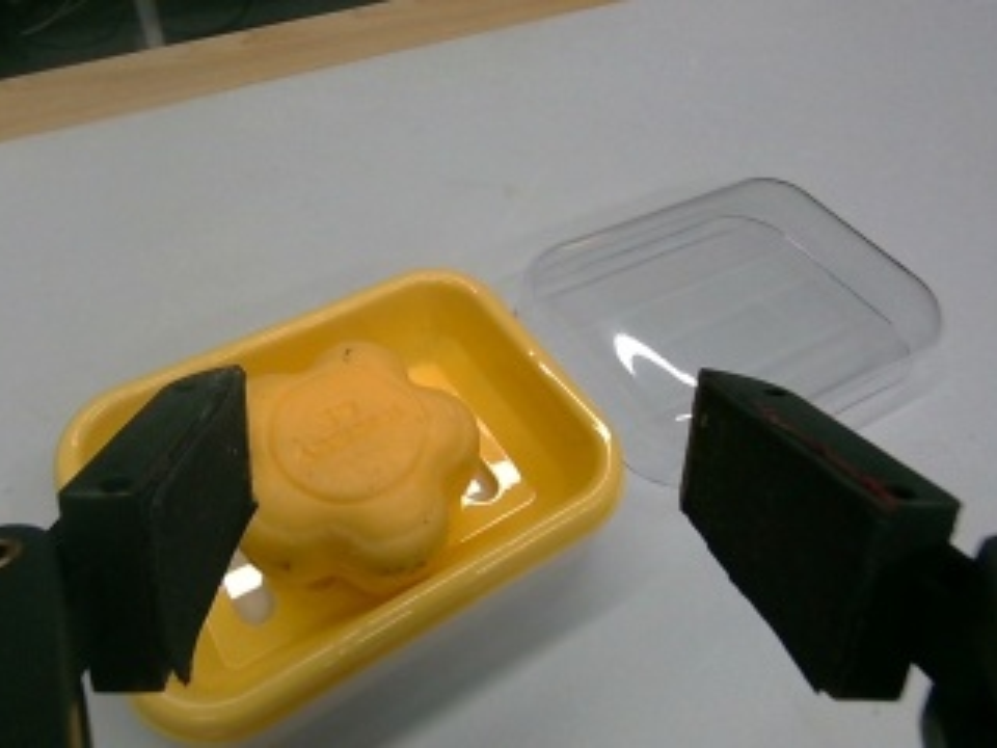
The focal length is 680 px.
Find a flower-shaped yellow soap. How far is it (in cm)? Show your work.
Location: (362, 437)
Edges: (357, 583), (367, 344)
Size in pixels = √((367 - 357)² + (583 - 344)²) = 239 px
Physical size ≈ 6.0 cm
Distance from the camera = focal length × physical size / size in pixels = 680 × 6.0 / 239 = 17.1 cm
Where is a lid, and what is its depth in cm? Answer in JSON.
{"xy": [739, 285], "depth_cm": 26.1}
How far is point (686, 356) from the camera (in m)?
0.239
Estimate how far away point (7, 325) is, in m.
0.233
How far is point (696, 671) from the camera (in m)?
0.176
